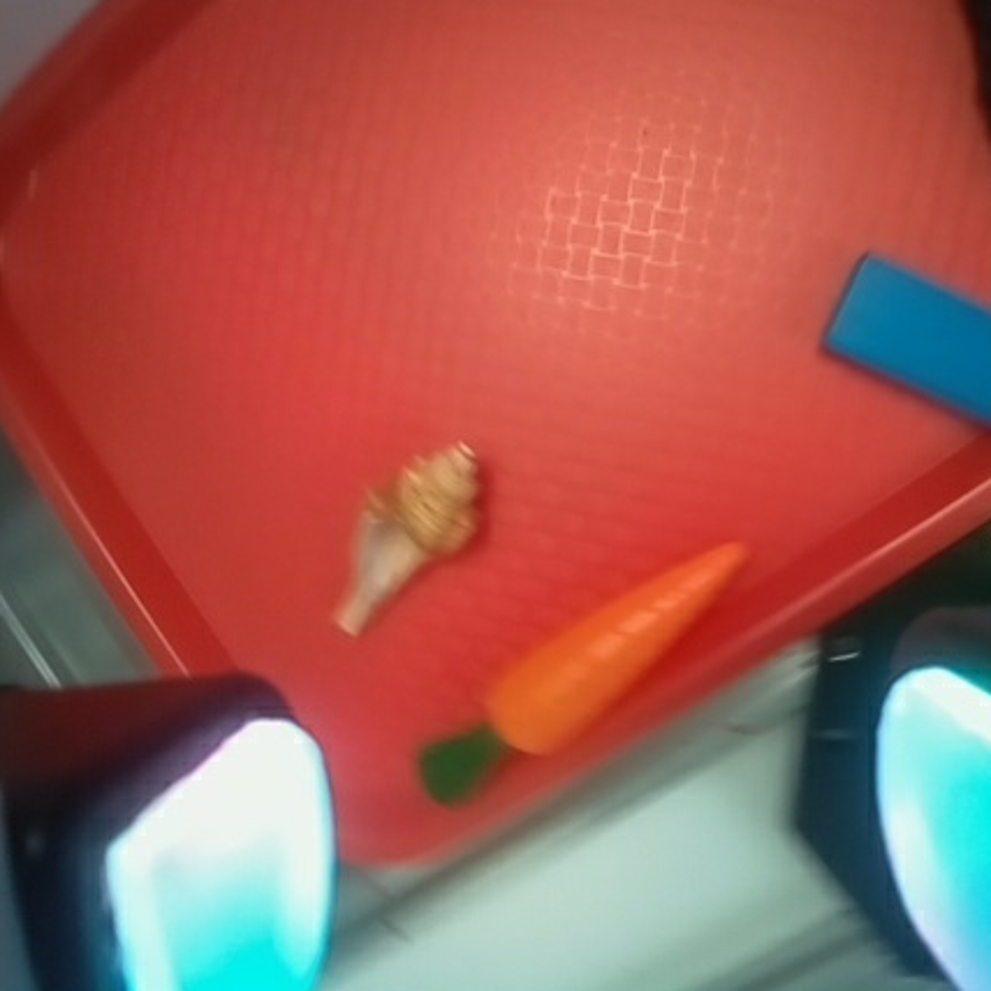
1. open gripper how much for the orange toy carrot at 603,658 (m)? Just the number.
0.03
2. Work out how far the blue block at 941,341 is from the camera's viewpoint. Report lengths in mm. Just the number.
223
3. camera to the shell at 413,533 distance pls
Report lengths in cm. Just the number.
23
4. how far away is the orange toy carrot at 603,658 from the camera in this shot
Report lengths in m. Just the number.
0.23
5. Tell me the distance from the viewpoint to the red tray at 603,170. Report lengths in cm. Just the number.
24
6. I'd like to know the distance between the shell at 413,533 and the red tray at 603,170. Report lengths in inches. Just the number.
5
